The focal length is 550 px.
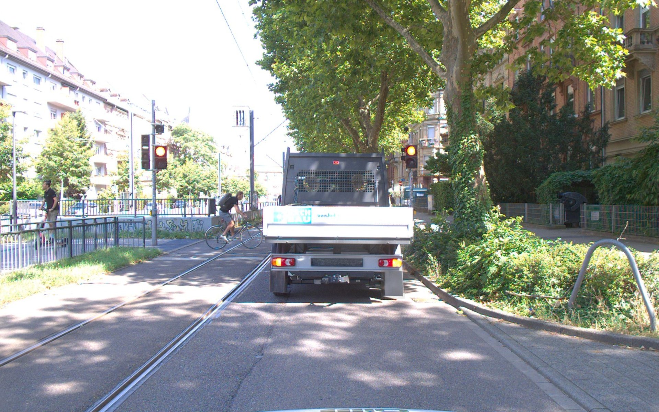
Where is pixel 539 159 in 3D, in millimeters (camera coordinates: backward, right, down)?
(-30669, 11320, -2277)

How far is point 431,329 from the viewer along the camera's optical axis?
6647mm

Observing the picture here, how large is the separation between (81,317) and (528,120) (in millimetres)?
24379

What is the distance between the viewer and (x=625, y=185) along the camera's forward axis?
18154mm

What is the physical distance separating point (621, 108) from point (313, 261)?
2675 cm

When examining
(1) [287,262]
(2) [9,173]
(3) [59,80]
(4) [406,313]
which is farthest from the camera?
(3) [59,80]

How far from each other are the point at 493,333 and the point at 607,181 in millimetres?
14492

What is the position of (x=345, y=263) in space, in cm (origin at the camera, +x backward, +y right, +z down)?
(-811, 15, 85)

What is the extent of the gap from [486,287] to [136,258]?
8673 millimetres

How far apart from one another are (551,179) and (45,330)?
2134 centimetres

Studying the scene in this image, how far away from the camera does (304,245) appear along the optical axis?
27.6 ft

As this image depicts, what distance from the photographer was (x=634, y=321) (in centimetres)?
595

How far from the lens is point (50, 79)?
6431cm

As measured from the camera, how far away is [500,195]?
1173 inches

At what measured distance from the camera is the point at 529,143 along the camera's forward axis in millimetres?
26142

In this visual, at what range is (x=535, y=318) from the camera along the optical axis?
21.4 feet

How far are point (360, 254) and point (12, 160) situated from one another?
35.9 metres

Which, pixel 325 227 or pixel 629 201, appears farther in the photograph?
pixel 629 201

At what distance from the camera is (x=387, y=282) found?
336 inches

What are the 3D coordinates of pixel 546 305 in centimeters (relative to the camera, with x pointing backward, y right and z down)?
(-700, 267, 123)

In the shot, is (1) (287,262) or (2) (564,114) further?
(2) (564,114)

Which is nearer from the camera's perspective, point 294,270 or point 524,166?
point 294,270

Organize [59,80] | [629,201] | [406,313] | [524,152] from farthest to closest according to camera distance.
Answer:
[59,80]
[524,152]
[629,201]
[406,313]
